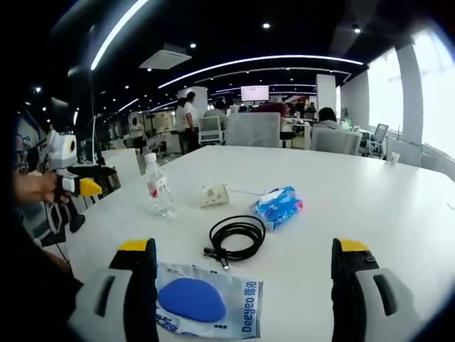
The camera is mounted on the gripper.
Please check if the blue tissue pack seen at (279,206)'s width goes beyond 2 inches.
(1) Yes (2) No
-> (1) Yes
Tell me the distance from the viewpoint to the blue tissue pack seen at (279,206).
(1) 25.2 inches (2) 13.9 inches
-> (2) 13.9 inches
